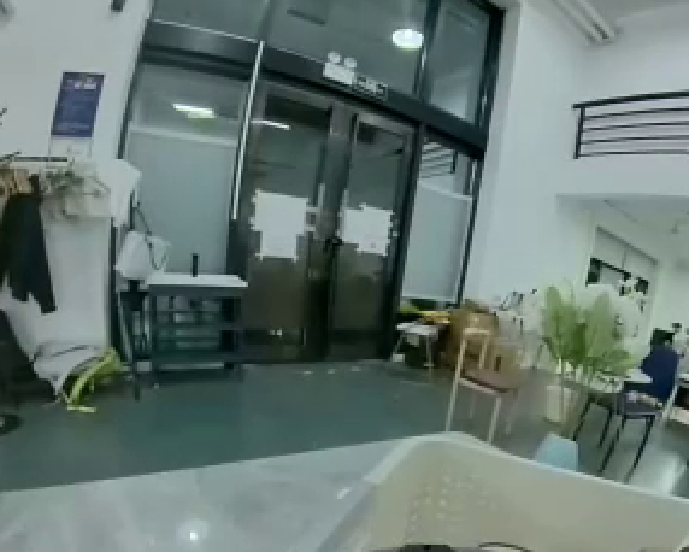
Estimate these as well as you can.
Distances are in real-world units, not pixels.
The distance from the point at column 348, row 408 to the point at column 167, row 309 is 5.6 feet.
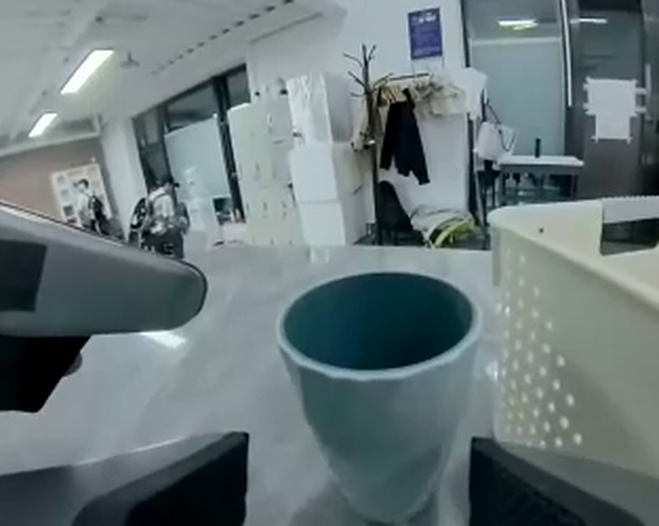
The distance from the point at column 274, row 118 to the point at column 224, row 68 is 5.1 feet.
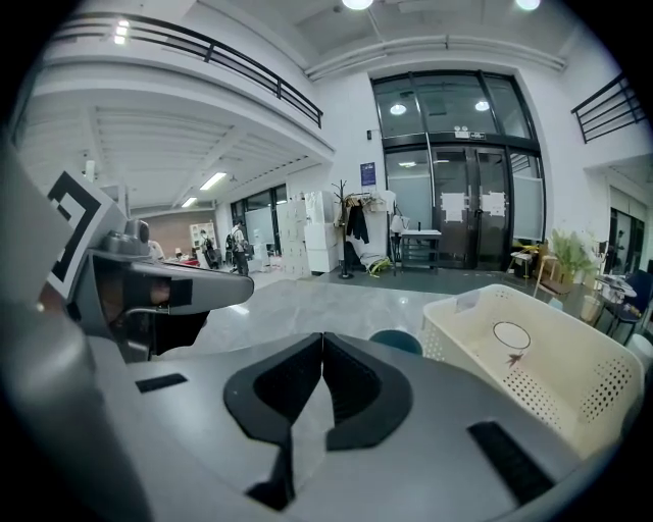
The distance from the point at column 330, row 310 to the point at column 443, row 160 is 11.5 feet.
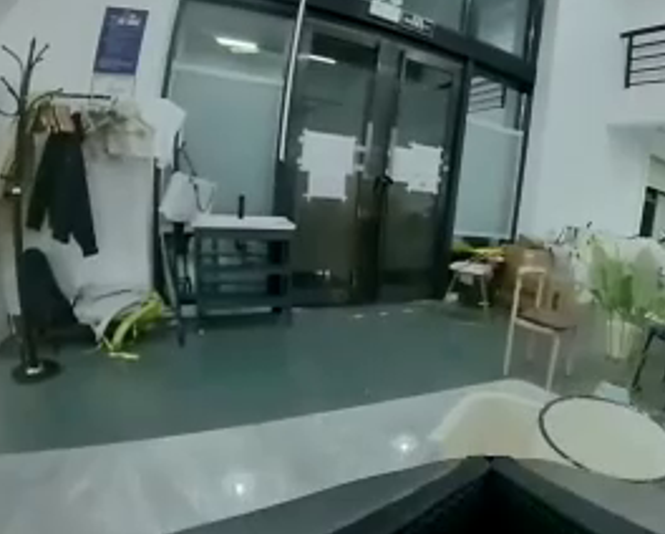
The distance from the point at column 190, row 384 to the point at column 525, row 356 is 7.0 feet.
